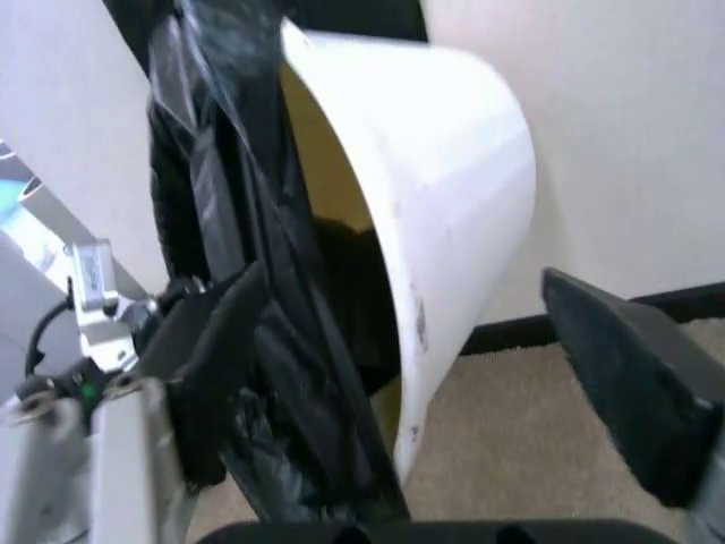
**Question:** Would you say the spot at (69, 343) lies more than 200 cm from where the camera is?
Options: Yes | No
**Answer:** No

